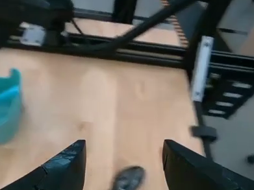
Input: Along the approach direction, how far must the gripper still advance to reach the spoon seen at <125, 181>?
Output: About 205 mm.
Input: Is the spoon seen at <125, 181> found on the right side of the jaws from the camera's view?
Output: Yes
